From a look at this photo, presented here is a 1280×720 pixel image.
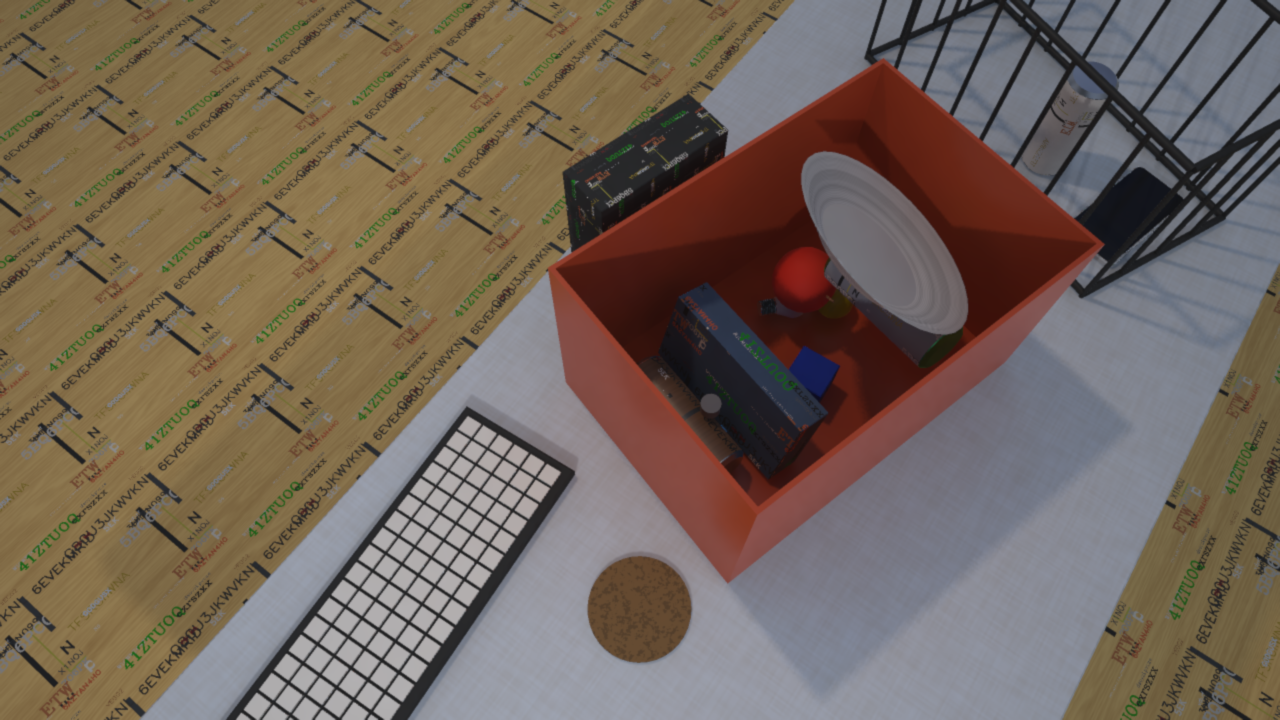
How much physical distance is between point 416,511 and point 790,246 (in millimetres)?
489

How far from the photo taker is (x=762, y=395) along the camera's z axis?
2.653 ft

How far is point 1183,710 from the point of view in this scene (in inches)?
53.51

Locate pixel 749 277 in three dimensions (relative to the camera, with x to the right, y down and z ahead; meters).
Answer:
(0.120, -0.090, 0.975)

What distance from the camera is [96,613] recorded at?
1.411 meters

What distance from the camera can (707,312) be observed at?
2.767ft

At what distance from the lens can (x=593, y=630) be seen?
2.642 feet

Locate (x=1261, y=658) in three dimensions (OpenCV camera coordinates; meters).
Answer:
(0.973, 0.467, 1.394)

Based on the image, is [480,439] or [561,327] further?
[480,439]

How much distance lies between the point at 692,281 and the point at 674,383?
12.3 cm

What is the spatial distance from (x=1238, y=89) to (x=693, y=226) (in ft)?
2.549

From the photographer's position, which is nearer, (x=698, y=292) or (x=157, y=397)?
(x=698, y=292)

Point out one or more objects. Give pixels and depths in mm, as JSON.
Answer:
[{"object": "phone", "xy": [1128, 212], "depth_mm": 1011}, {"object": "box", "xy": [740, 380], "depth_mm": 826}]

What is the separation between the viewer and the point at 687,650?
802mm

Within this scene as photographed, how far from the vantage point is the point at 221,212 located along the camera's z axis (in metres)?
1.757

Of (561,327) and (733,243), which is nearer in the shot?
(561,327)

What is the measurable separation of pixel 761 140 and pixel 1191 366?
0.533 m

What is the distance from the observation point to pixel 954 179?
83.5 centimetres
